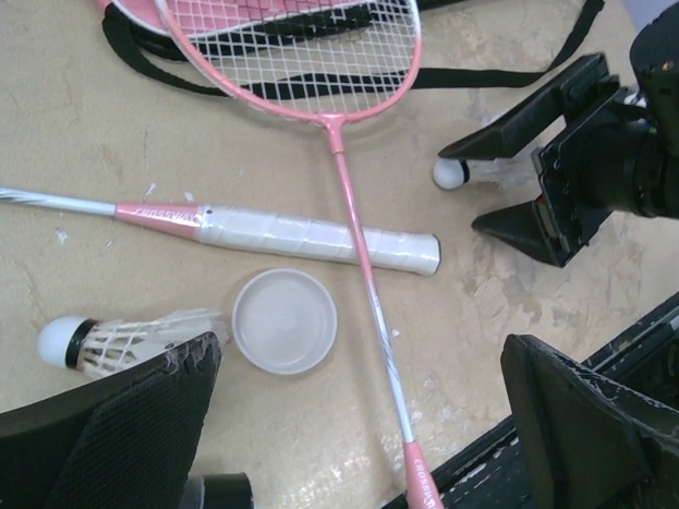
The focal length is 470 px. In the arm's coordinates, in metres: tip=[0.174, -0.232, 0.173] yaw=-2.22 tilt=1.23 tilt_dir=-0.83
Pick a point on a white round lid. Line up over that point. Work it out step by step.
White round lid: pixel (285, 313)
Spot straight below the gripper: (259, 389)
Offset right in the picture ≈ 0.010 m
Offset up in the picture ≈ 0.048 m
Picture right, in the arm's axes = (cos(yaw), sin(yaw)) = (cos(-2.22), sin(-2.22)) = (-0.605, -0.797)
Picture up, in the arm's axes = (-sin(yaw), cos(yaw)) = (0.797, -0.605)
Move = offset right × picture right + offset up × picture up = 0.010 × (-0.605, -0.797) + 0.048 × (0.797, -0.605) = (0.032, -0.037) m
Target = tip + move = (0.174, -0.232) + (0.032, -0.037) = (0.206, -0.269) m
Length of the move = √(0.032² + (-0.037)²) = 0.049 m
Already lined up (within 0.02 m)? 0.049 ≥ 0.02, so no
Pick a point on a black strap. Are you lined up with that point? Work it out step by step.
Black strap: pixel (130, 38)
Spot straight below the gripper: (259, 389)
Offset right in the picture ≈ -0.106 m
Offset up in the picture ≈ 0.199 m
Picture right, in the arm's axes = (cos(yaw), sin(yaw)) = (cos(-2.22), sin(-2.22)) = (-0.605, -0.797)
Picture up, in the arm's axes = (-sin(yaw), cos(yaw)) = (0.797, -0.605)
Move = offset right × picture right + offset up × picture up = -0.106 × (-0.605, -0.797) + 0.199 × (0.797, -0.605) = (0.223, -0.036) m
Target = tip + move = (0.174, -0.232) + (0.223, -0.036) = (0.397, -0.268) m
Length of the move = √(0.223² + (-0.036)²) = 0.226 m
Lined up (within 0.02 m)? 0.226 ≥ 0.02, so no
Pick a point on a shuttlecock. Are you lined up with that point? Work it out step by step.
Shuttlecock: pixel (98, 348)
Spot straight below the gripper: (259, 389)
Offset right in the picture ≈ -0.085 m
Offset up in the picture ≈ 0.012 m
Picture right, in the arm's axes = (cos(yaw), sin(yaw)) = (cos(-2.22), sin(-2.22)) = (-0.605, -0.797)
Picture up, in the arm's axes = (-sin(yaw), cos(yaw)) = (0.797, -0.605)
Move = offset right × picture right + offset up × picture up = -0.085 × (-0.605, -0.797) + 0.012 × (0.797, -0.605) = (0.061, 0.060) m
Target = tip + move = (0.174, -0.232) + (0.061, 0.060) = (0.235, -0.172) m
Length of the move = √(0.061² + 0.060²) = 0.086 m
Lined up (within 0.02 m)? 0.086 ≥ 0.02, so no
